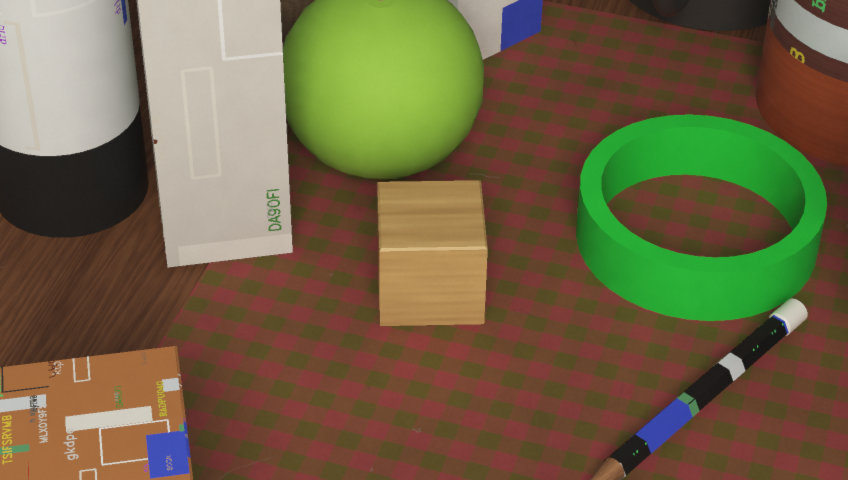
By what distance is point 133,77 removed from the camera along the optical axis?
2.210 feet

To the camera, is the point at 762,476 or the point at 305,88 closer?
the point at 762,476

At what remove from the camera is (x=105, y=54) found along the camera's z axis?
64.8 cm

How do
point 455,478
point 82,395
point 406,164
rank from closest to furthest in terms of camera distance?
point 82,395
point 455,478
point 406,164

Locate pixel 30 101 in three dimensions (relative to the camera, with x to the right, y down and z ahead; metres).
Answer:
(-0.141, -0.049, 0.648)

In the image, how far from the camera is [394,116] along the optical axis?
67.0 centimetres

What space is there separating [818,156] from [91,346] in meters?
0.30

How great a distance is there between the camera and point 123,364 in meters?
0.54

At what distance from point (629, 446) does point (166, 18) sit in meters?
0.21

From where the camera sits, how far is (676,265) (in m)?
0.65

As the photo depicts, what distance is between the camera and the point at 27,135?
0.66 meters

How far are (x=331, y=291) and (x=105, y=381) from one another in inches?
6.00

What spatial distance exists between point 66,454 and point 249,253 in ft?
0.60

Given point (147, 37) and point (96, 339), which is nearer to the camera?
point (147, 37)

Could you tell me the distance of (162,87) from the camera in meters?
0.62

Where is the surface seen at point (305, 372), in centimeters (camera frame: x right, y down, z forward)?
(-4.2, 4.7, 63.7)

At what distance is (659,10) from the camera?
761 mm

